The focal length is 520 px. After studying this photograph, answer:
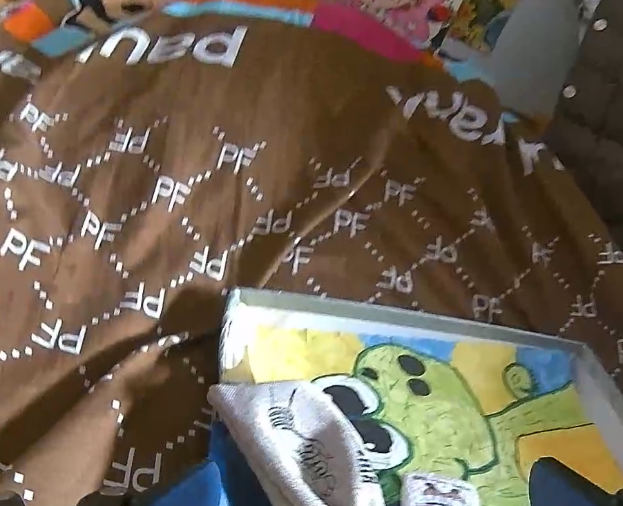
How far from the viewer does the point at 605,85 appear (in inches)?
28.41

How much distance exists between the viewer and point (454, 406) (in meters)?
0.386

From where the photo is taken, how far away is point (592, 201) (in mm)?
716

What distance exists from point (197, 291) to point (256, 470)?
0.591 feet

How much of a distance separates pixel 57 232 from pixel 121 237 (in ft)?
0.181

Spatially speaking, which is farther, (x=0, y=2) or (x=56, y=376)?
(x=0, y=2)

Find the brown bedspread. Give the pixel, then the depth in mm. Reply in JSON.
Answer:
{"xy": [94, 224], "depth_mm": 377}

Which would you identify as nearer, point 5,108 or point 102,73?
point 5,108

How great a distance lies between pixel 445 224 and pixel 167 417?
0.350 m

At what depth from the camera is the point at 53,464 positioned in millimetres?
207

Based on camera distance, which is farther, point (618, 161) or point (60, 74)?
point (618, 161)

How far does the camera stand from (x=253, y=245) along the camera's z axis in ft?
1.458

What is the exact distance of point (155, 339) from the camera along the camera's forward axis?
1.099 ft

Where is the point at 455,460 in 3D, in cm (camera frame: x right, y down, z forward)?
(10.2, 14.7, 33.7)

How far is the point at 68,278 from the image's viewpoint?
1.077 feet

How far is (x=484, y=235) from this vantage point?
517 mm

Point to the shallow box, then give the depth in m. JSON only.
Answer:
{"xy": [622, 410], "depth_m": 0.390}

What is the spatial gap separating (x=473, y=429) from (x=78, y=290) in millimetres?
311

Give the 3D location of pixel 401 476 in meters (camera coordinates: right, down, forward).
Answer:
(0.058, 0.147, 0.315)
